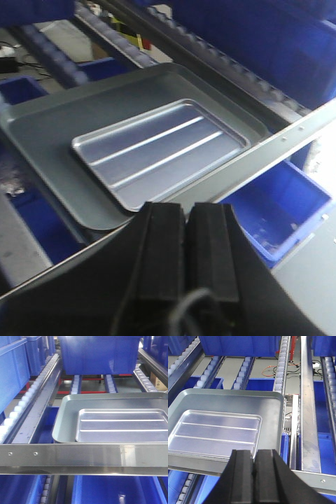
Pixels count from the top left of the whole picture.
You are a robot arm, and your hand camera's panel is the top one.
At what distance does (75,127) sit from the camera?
1.622 ft

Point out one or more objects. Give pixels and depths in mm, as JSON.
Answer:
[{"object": "shelf", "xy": [278, 206], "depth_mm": 1143}, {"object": "silver tray", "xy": [161, 150], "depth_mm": 487}]

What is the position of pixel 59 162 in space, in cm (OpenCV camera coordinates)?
(-13.6, -0.7, 43.7)

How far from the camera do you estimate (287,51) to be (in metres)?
0.646

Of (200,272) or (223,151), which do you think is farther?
(223,151)

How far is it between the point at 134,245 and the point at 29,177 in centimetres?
36.0

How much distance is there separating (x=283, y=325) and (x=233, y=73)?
65.1 centimetres

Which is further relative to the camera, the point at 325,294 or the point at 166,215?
the point at 325,294

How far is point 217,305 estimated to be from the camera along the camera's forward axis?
0.240ft

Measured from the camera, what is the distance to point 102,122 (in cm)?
51.2

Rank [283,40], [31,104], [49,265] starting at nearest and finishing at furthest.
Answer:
[49,265] < [31,104] < [283,40]

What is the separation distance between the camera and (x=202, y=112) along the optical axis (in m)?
0.574

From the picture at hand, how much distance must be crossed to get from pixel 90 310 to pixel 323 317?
1.324 metres

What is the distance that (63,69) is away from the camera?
65.8cm

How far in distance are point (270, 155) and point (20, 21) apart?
545mm

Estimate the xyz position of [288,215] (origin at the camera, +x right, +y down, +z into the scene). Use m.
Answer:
(0.396, 0.155, 1.127)

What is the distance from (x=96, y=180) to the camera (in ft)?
1.392

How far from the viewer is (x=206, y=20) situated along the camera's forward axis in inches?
29.85
